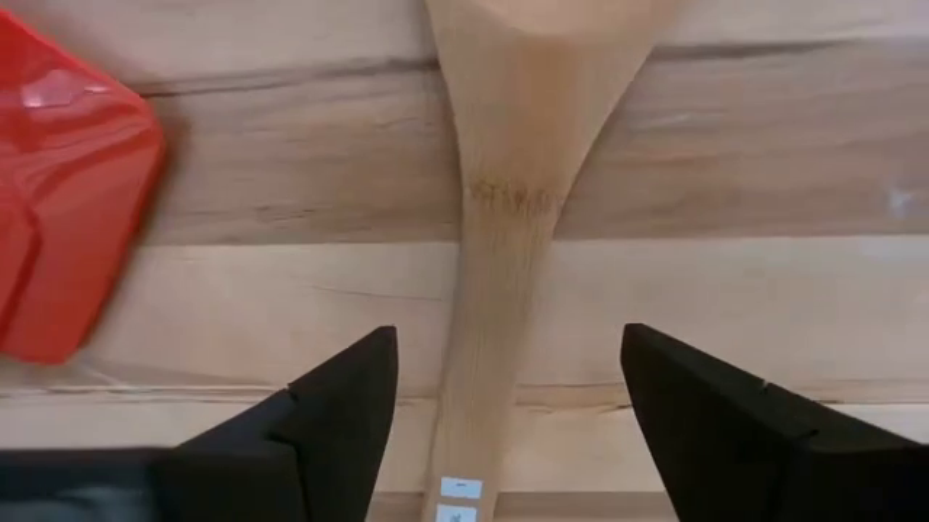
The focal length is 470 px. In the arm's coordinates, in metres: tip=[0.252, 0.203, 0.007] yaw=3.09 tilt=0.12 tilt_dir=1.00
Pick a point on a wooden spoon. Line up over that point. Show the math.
Wooden spoon: pixel (500, 276)
Where the gripper would land: (516, 294)
Error right in the picture ≈ -0.004 m
Error up in the picture ≈ 0.006 m
Picture right, in the arm's axes = (cos(yaw), sin(yaw)) = (cos(3.09), sin(3.09)) = (-0.999, 0.052)
Picture up, in the arm's axes = (-sin(yaw), cos(yaw)) = (-0.052, -0.999)
Move = error right × picture right + error up × picture up = -0.004 × (-0.999, 0.052) + 0.006 × (-0.052, -0.999) = (0.004, -0.006) m
New position = tip + move = (0.252, 0.203) + (0.004, -0.006) = (0.256, 0.197) m
Distance to move = √(0.004² + (-0.006)²) = 0.007 m
Already lined up (within 0.02 m)? 0.007 < 0.02, so yes
